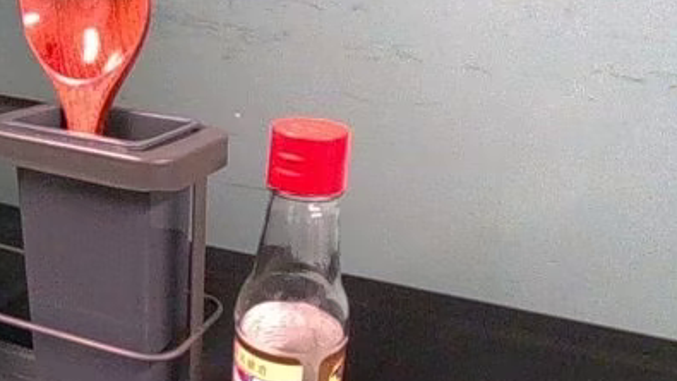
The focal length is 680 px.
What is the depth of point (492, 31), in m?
0.714
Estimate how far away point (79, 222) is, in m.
0.262
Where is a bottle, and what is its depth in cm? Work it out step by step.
Pixel: (290, 306)
Edges: (235, 310), (346, 316)
Apparent size = √((346 - 235)² + (316 - 310)²) = 111 px
Actual size ≈ 4.5 cm
Depth = focal length × actual size / apparent size = 680 × 4.5 / 111 = 27.6 cm
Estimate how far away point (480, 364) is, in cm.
43.1
